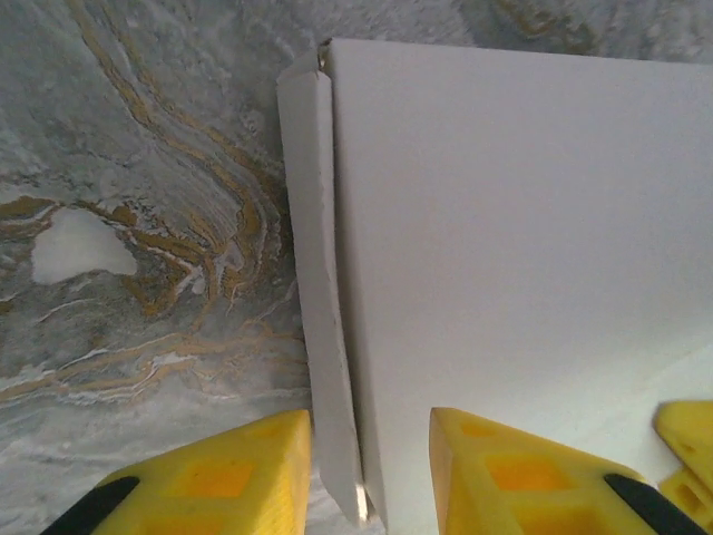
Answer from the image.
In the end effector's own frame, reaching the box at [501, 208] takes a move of 40 mm right, 32 mm up and 56 mm forward.
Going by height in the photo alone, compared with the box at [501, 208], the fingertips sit lower.
